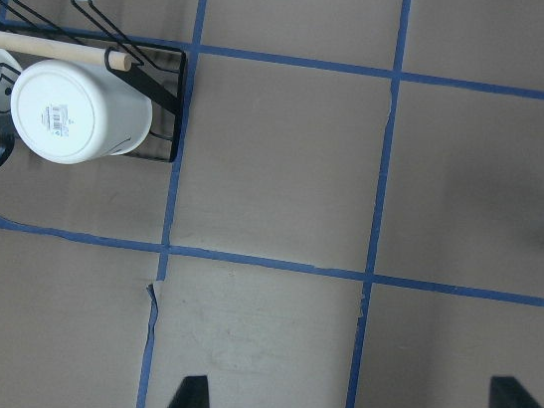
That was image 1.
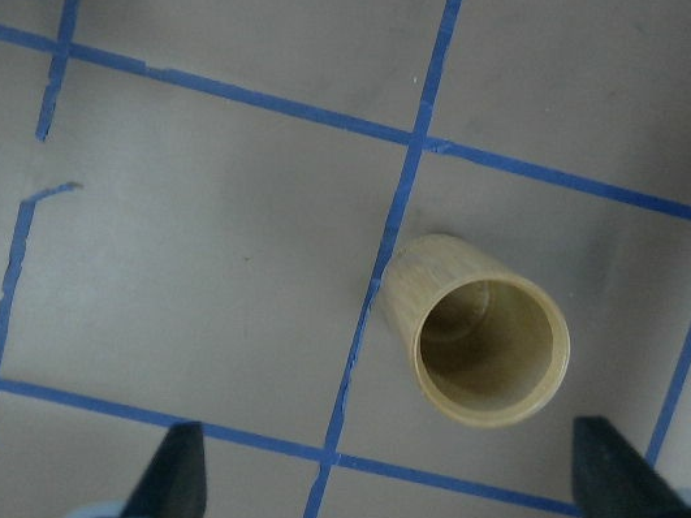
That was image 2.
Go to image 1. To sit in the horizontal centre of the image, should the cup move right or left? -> Right
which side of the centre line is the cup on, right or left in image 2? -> Right
